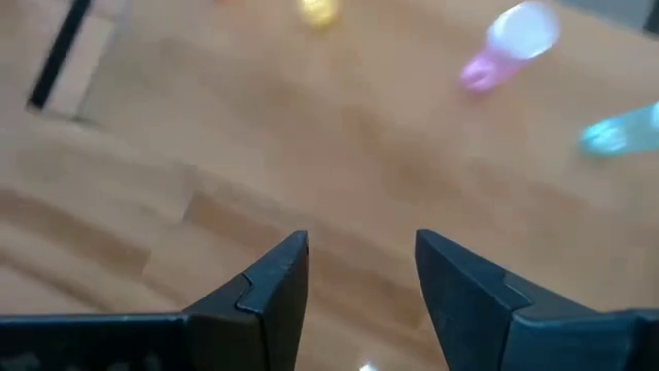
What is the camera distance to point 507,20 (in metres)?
0.158

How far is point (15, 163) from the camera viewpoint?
1.277 ft

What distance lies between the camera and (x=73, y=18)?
20.0 centimetres

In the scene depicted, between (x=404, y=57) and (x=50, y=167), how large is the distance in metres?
0.420

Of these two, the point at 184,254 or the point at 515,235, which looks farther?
the point at 184,254

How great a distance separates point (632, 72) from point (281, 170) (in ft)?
0.791

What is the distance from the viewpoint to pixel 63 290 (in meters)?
0.379

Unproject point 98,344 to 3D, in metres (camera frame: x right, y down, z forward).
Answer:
(-0.025, 0.017, 0.035)

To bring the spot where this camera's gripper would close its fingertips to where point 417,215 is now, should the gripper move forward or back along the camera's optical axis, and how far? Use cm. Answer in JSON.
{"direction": "forward", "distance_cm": 10.9}

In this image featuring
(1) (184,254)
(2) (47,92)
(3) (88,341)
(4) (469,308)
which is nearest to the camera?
(3) (88,341)

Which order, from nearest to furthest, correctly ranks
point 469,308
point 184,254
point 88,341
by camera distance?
point 88,341
point 469,308
point 184,254

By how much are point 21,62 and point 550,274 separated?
0.585 metres

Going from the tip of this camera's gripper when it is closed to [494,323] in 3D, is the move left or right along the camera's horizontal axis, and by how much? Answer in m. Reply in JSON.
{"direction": "right", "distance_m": 0.020}

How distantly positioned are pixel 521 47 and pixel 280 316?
0.163 metres

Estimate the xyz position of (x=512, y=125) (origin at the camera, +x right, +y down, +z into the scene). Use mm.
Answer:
(117, -41, 221)

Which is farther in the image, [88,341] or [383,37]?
[383,37]

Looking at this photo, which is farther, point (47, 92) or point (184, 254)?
point (184, 254)

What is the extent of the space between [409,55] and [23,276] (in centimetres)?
48.2

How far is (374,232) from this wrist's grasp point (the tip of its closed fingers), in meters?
0.111

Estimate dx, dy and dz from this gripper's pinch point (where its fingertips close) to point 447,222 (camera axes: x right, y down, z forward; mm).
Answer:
(62, 5, 108)

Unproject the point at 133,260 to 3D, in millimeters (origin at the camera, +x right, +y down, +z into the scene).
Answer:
(-232, 85, 378)

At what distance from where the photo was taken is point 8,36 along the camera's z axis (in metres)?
0.398

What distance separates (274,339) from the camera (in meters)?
0.064

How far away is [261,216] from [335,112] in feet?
0.630

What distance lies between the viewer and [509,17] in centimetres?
15.8

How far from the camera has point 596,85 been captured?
0.720 ft

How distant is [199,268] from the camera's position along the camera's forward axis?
1.228ft
